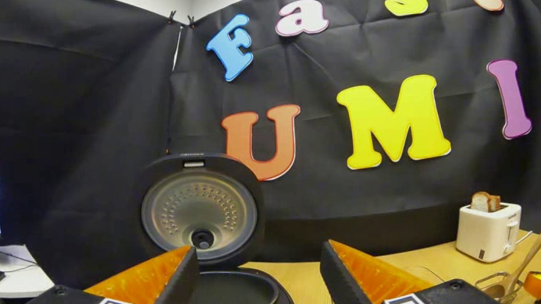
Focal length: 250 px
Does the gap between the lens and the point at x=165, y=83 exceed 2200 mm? nope
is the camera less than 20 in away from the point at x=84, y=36 nope
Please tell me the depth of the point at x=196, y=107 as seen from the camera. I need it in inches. Roughly 39.6 in.
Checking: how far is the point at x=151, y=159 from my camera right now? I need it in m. Around 0.940 m.
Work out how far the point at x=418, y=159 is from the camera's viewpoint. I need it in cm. It's about 62.7 cm away.
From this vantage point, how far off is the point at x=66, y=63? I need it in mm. 654 mm from the camera.
